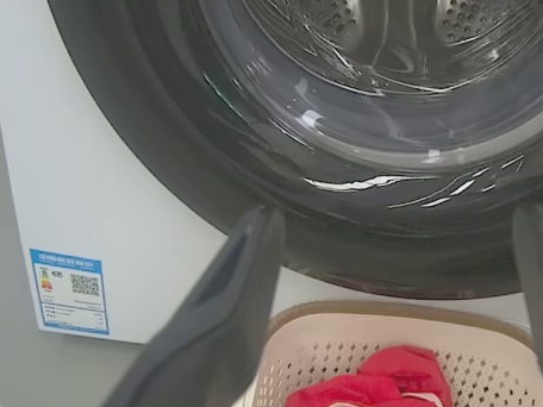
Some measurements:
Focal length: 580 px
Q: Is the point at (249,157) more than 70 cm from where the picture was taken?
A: No
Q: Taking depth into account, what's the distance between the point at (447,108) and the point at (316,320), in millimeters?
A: That's roughly 246 mm.
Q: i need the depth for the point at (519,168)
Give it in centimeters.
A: 42.8 cm from the camera.
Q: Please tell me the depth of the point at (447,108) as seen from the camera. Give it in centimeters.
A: 47.1 cm.
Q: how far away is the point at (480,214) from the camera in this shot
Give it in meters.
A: I'd estimate 0.452 m.
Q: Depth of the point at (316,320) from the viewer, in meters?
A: It's 0.581 m away.
